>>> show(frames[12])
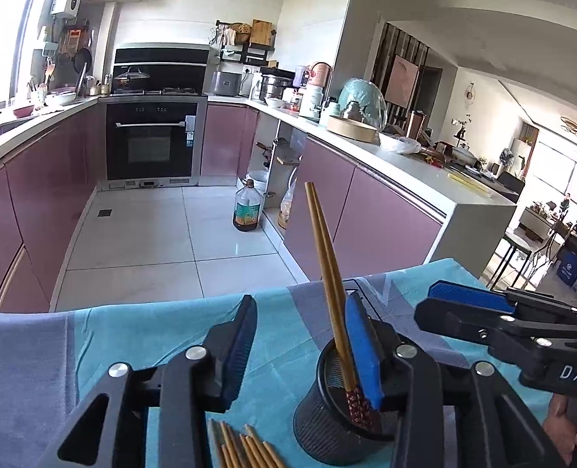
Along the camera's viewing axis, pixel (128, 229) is one hundred fifty-three centimetres out.
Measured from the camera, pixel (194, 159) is two hundred eight centimetres away.
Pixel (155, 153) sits one hundred ninety-one centimetres from the camera.
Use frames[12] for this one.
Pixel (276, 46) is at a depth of two hundred ten centimetres.
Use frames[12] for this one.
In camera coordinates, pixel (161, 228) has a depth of one hundred sixty-two centimetres.
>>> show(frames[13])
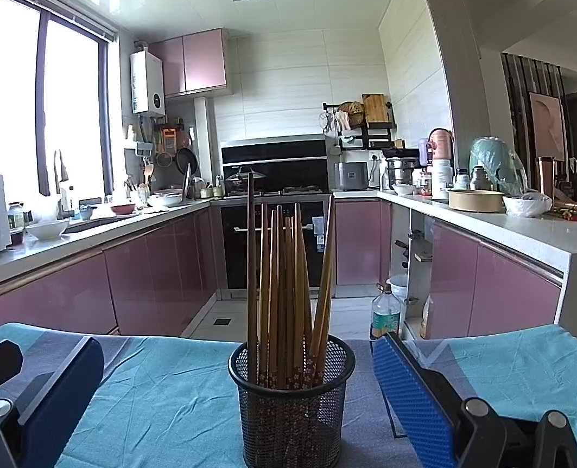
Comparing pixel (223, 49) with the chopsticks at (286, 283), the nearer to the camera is the chopsticks at (286, 283).
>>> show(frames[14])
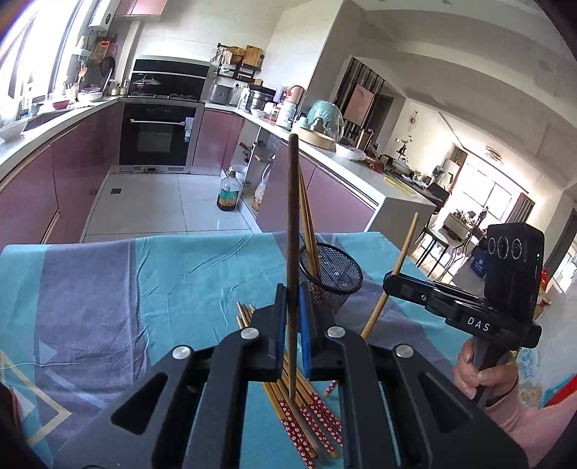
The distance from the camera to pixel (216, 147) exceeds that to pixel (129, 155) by forty-six centimetres.
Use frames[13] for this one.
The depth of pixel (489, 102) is one hundred fifty-six centimetres.
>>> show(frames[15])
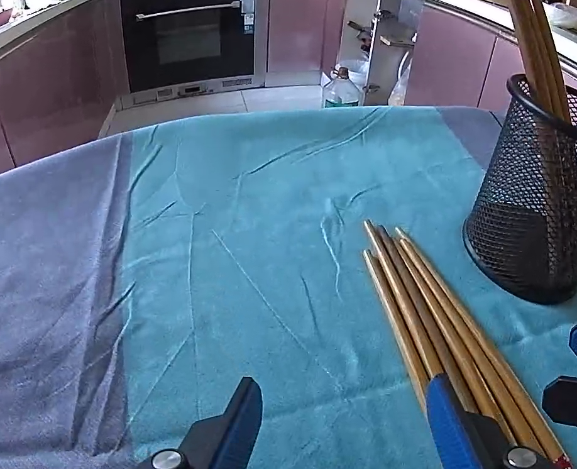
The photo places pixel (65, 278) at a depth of eighteen centimetres.
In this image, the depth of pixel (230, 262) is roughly nineteen centimetres.
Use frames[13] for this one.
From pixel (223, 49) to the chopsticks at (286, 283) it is two hundred seventy-four centimetres.
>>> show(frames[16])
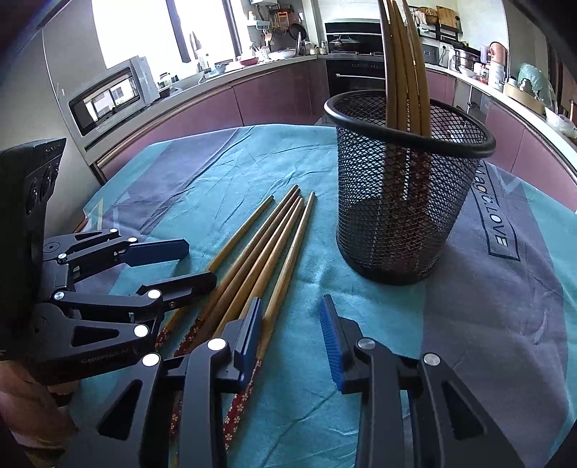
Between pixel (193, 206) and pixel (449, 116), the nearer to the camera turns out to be pixel (449, 116).
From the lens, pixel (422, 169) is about seven centimetres away.
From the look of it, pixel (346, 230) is thirteen centimetres from the camera.
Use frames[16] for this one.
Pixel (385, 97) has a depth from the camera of ten centimetres.
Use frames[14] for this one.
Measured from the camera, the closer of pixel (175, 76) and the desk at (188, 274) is the desk at (188, 274).
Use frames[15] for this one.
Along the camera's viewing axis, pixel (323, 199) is twenty-three centimetres out.
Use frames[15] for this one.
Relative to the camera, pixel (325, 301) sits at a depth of seventeen centimetres.
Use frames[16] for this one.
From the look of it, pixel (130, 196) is twenty-seven centimetres from the camera.
